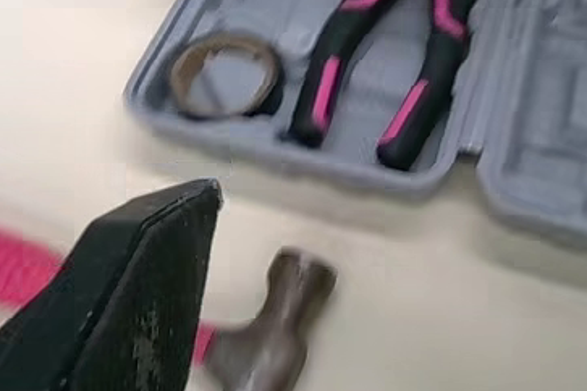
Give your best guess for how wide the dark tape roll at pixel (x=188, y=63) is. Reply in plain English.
I'd estimate 4.1 centimeters.
